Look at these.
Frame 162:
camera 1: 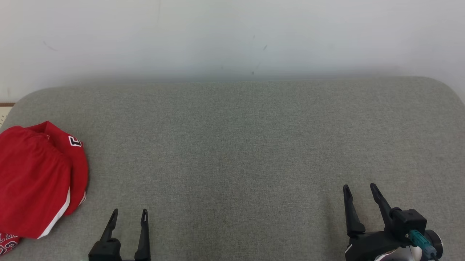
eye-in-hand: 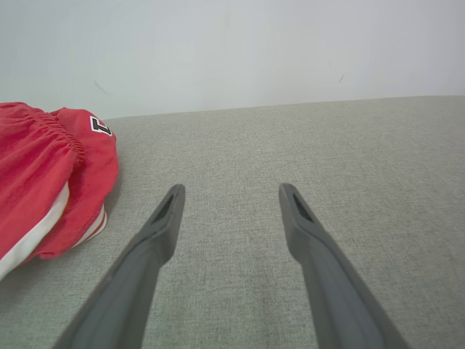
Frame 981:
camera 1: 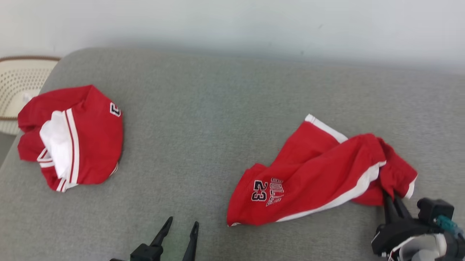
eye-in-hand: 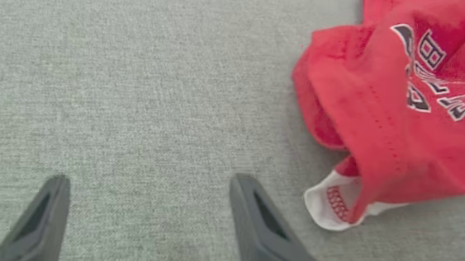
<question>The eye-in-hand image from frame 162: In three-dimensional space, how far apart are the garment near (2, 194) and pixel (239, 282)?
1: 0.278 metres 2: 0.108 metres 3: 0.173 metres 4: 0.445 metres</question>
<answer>3: 0.173 metres</answer>
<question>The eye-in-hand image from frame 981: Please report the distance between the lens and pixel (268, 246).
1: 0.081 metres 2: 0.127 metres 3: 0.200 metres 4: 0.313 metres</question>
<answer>1: 0.081 metres</answer>
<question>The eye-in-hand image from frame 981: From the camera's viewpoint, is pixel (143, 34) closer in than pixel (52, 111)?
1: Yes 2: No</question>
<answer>2: No</answer>
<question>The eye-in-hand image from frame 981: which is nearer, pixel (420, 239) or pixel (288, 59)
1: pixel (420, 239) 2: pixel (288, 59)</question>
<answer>1: pixel (420, 239)</answer>
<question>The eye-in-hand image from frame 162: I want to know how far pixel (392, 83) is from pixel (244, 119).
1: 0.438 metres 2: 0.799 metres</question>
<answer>1: 0.438 metres</answer>
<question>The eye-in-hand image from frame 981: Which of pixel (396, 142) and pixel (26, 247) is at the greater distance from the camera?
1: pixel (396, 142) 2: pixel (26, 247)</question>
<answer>1: pixel (396, 142)</answer>
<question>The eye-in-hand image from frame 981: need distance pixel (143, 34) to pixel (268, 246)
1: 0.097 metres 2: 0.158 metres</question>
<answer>2: 0.158 metres</answer>
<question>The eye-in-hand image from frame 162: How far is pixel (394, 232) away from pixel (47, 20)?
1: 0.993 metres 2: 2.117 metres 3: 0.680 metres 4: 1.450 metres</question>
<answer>3: 0.680 metres</answer>
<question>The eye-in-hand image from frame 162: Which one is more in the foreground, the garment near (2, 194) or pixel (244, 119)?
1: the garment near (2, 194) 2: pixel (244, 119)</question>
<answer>1: the garment near (2, 194)</answer>
